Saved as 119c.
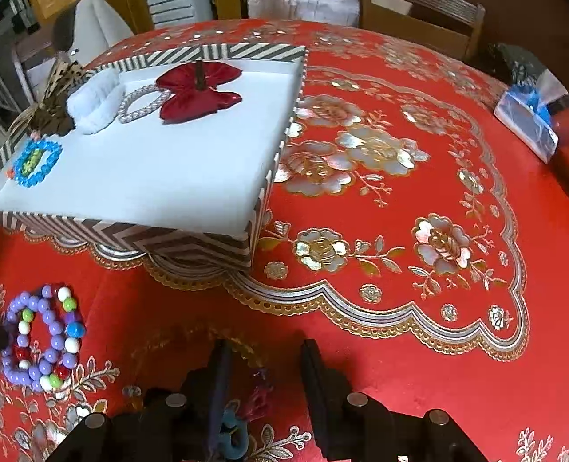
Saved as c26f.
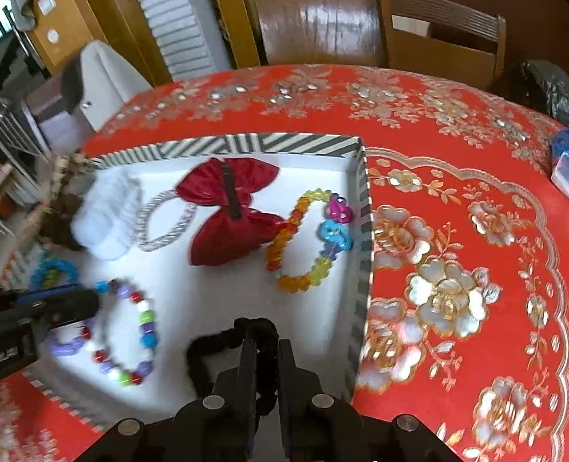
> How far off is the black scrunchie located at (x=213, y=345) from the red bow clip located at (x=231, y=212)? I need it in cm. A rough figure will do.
9 cm
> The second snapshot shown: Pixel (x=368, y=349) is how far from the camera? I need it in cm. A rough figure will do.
14 cm
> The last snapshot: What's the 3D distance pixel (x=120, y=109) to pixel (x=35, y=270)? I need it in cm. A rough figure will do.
39 cm
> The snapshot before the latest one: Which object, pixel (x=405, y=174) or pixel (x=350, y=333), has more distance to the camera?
Pixel (x=405, y=174)
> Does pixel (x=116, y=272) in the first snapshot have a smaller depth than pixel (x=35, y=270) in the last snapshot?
Yes
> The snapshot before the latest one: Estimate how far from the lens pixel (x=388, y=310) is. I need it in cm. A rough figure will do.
13 cm
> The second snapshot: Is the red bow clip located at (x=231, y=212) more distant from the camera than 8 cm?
Yes
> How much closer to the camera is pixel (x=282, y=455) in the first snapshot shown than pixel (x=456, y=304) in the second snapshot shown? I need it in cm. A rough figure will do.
5 cm
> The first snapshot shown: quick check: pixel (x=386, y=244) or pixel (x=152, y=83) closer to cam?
Pixel (x=386, y=244)
